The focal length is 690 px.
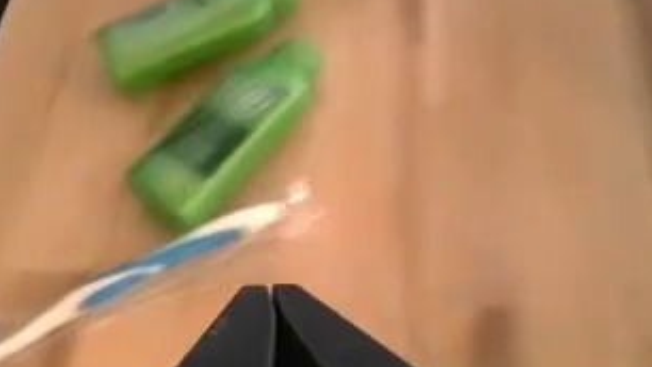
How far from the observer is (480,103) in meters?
0.31

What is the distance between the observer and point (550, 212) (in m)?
0.28

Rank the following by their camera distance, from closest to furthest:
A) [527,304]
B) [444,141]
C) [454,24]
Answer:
[527,304]
[444,141]
[454,24]

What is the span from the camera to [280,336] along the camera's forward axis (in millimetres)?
86

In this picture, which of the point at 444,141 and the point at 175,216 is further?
the point at 444,141

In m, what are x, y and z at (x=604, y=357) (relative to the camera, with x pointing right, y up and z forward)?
(0.091, -0.058, 0.245)

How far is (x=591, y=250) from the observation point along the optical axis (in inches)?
10.52

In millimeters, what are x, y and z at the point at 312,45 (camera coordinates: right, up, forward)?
(-7, 64, 326)

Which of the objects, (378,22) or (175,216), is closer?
(175,216)

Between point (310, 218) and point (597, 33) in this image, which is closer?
point (310, 218)

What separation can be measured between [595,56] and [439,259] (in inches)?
4.72

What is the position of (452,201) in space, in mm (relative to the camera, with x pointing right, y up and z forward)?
(48, -7, 282)

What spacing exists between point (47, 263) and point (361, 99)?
6.04 inches

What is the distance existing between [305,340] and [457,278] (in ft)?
0.61

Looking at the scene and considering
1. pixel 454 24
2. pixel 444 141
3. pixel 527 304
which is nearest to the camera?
pixel 527 304

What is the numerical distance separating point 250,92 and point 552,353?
0.489ft

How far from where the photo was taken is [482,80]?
1.032ft

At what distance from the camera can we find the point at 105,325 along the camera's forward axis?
260mm

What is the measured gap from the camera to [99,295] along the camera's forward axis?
26.1cm

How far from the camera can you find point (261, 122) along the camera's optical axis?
0.28m

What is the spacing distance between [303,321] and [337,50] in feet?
0.83

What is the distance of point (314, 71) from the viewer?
12.25 inches

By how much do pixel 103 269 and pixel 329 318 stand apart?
20.5 centimetres
